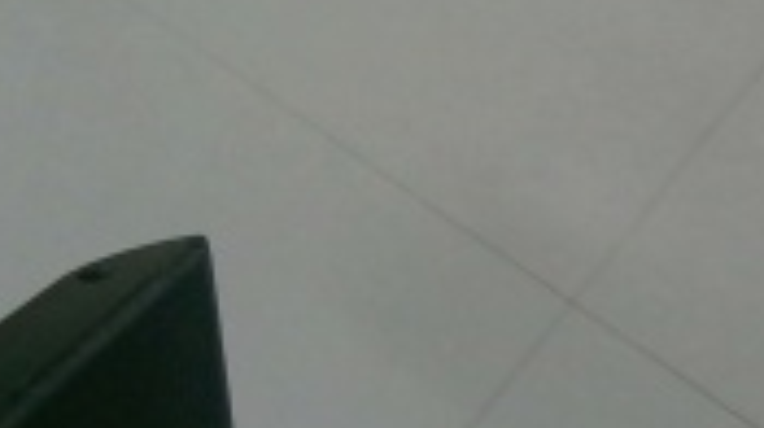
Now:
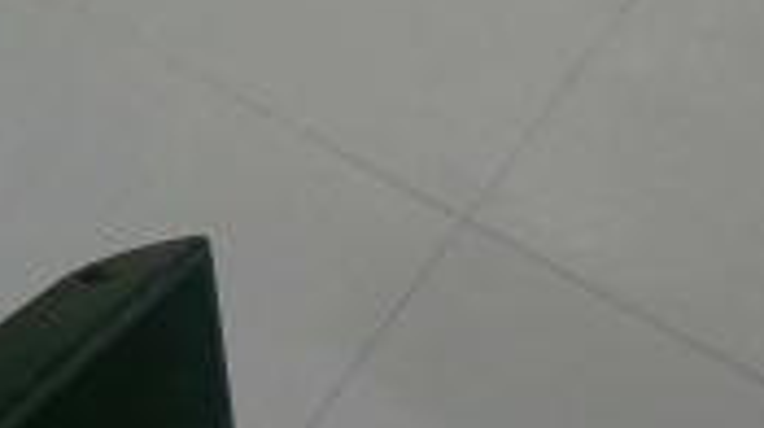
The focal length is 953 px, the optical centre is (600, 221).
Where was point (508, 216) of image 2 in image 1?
[618, 302]
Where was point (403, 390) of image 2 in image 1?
out of view
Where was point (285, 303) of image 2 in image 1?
[370, 378]
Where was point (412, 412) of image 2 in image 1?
out of view
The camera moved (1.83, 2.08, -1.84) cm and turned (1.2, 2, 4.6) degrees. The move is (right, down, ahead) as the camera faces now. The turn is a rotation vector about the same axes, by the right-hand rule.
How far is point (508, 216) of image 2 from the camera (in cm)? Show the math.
Match in image 1: (618, 302)
Lens distortion: small
With the camera's turn undone = (618, 302) rotated by (-1.2, -2, -4.6) degrees = (592, 322)
Disparity in y = 322 - 216 = 106 px
Pixels from centre = 322 - 221 = 101 px
Depth = (focal length * move down - pixels from centre * move ahead) / disparity = (953 * 2.08 - 101 * (-1.84)) / 106 = (1982.24 - (-185.84)) / 106 = 2168.08 / 106 = 20.5 cm
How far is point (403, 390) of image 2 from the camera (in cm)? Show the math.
Match in image 1: out of view, so can't triangulate
Estimated depth: about 18.9 cm
